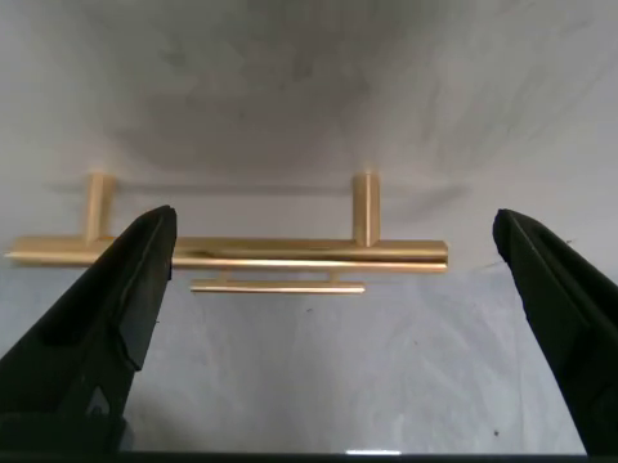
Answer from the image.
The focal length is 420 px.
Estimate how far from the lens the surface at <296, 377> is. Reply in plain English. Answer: Seen from the camera, the surface at <296, 377> lies at a depth of 56.7 centimetres.
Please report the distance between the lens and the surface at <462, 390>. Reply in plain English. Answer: The estimated depth of the surface at <462, 390> from the camera is 56.2 centimetres.
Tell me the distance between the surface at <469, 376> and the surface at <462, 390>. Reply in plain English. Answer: The distance from the surface at <469, 376> to the surface at <462, 390> is 2.1 centimetres.
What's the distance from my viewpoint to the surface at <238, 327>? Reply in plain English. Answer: The estimated depth of the surface at <238, 327> from the camera is 58.0 centimetres.
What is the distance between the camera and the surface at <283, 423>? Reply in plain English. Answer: The camera's distance to the surface at <283, 423> comes out to 55.5 centimetres.
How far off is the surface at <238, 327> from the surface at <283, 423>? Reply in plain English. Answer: The vector from the surface at <283, 423> to the surface at <238, 327> has a length of 13.9 centimetres.
